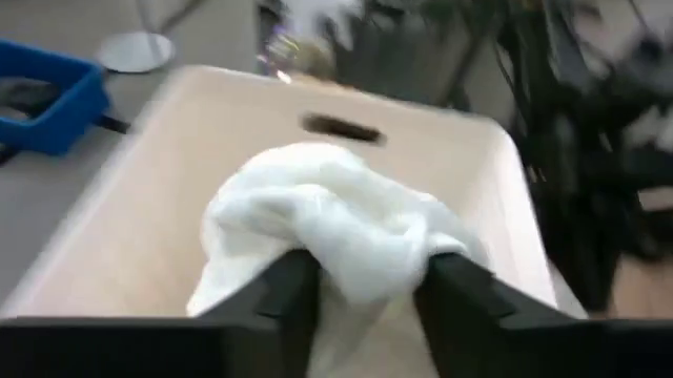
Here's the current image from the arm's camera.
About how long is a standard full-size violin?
A full-size violin is about 60 centimetres long.
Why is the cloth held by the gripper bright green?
The cloth isn't green; it is white.
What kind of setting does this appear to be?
A cluttered indoor workspace
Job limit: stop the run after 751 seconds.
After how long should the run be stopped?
The run should be stopped after 751 seconds.
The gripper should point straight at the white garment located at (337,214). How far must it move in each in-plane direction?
11 mm to the left, 19 mm up
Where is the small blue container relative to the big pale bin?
To the left of it, near the top
